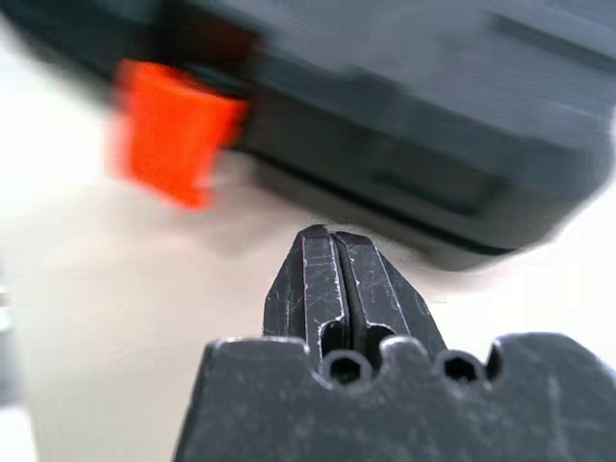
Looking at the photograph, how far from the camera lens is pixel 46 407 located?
0.393ft

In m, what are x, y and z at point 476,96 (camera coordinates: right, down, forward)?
(0.046, -0.036, 0.101)

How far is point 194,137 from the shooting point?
0.352 ft

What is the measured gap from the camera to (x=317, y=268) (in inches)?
2.89

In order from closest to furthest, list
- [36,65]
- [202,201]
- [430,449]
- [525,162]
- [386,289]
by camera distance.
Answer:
[430,449] → [386,289] → [525,162] → [202,201] → [36,65]

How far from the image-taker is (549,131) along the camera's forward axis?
9.8cm

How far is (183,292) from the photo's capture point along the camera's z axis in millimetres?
136

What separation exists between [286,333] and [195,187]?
0.068 metres

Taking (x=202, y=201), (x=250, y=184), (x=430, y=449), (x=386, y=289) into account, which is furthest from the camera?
(x=250, y=184)

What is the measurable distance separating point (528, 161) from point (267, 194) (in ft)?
0.292

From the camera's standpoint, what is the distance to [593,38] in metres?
0.112

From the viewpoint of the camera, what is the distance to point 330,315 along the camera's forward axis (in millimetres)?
63

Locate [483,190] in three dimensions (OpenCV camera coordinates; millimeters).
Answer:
(49, -11, 104)

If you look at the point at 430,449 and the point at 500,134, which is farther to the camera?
the point at 500,134

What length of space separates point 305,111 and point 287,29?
23 millimetres

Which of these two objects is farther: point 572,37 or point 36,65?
point 36,65

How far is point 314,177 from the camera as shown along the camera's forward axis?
0.123 m

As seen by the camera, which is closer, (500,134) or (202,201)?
(500,134)

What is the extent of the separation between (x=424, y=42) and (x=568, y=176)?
53 mm

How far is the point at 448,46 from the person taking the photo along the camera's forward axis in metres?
0.107

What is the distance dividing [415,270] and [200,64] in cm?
10.4

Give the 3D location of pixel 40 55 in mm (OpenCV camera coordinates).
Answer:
(-123, -82, 175)
